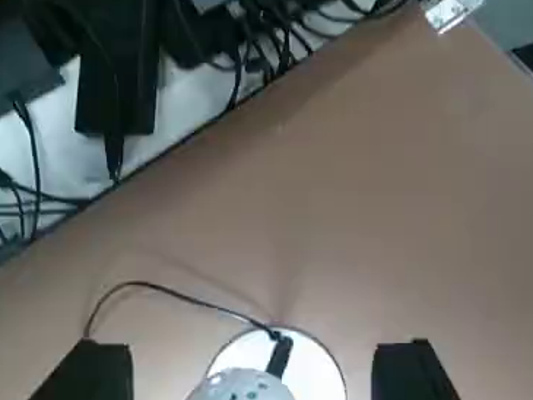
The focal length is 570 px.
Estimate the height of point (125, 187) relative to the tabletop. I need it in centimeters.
Its height is 0.0 cm.
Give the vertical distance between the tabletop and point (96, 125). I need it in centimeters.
It's 2.7 cm up.
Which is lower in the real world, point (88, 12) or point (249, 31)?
Point (249, 31) is lower.
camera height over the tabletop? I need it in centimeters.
It's 59.7 cm up.
